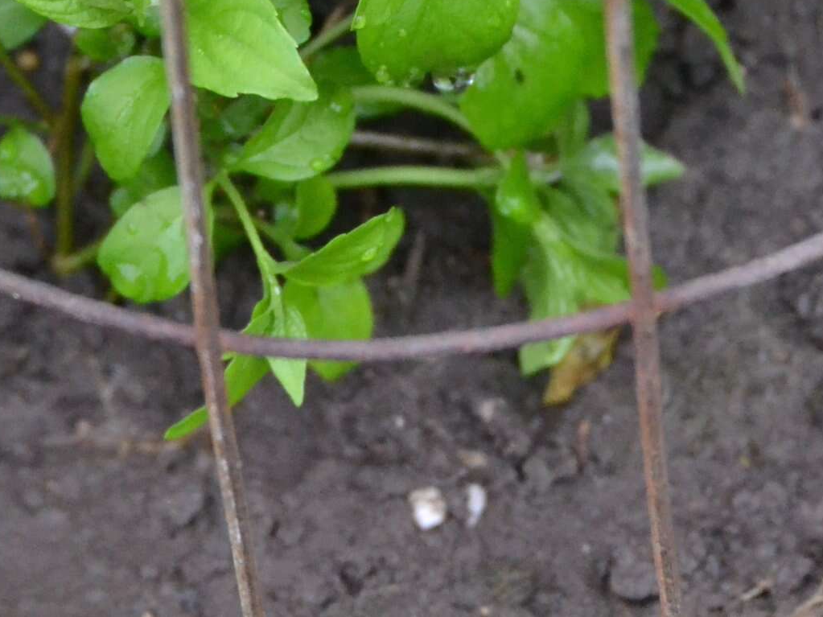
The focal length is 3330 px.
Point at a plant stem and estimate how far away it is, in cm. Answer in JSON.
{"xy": [65, 165], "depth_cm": 90.0}
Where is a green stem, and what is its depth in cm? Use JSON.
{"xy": [414, 176], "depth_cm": 88.1}
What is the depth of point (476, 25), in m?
0.78
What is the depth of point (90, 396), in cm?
90.7
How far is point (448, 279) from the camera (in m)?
0.92
